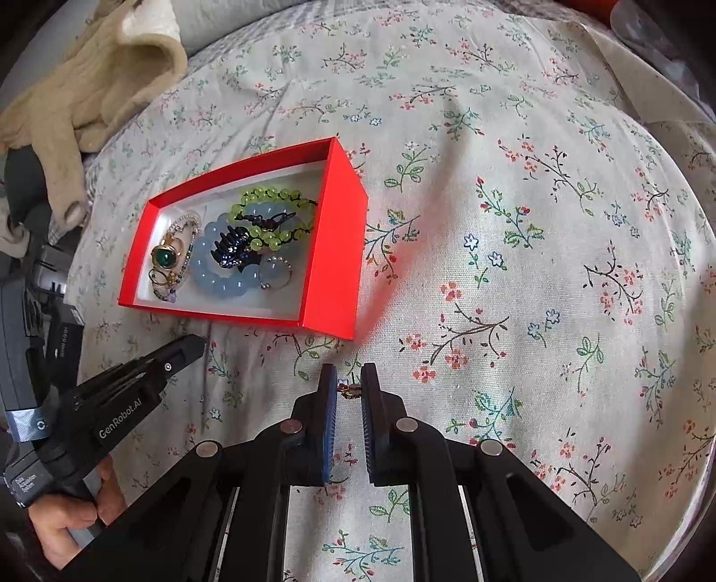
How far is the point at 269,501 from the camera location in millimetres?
50

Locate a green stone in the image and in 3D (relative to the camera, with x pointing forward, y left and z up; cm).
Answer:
(164, 257), at (16.6, 13.6, 3.3)

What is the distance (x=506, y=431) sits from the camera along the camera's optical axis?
11.9cm

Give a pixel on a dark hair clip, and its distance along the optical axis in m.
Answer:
(233, 246), 0.132 m

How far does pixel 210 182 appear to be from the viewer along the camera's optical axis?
15.9 centimetres

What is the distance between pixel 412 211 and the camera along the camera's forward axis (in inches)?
6.43

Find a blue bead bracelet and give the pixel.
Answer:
[223, 281]

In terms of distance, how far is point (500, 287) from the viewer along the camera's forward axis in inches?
5.39

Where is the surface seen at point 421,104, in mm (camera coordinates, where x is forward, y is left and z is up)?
(179, -58, 164)

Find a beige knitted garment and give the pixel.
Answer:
(90, 80)

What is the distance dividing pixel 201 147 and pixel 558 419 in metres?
0.44

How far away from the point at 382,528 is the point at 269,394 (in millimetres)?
107

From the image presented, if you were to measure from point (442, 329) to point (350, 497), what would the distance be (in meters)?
0.11

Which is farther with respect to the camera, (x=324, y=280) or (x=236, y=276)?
(x=236, y=276)

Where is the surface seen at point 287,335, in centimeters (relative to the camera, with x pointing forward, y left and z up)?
(16.8, 3.9, -2.0)

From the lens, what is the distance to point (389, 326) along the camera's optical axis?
0.480ft

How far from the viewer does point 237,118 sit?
0.28m

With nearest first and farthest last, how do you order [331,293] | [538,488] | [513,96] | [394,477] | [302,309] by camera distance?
[538,488], [394,477], [302,309], [331,293], [513,96]

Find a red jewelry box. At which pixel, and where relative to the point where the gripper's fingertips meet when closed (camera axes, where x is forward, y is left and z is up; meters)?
[339, 233], offset (-0.001, 0.006, 0.070)

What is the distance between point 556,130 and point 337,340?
0.23m

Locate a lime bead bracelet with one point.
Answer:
[268, 197]

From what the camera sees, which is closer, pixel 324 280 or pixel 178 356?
pixel 324 280

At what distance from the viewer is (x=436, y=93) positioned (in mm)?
178
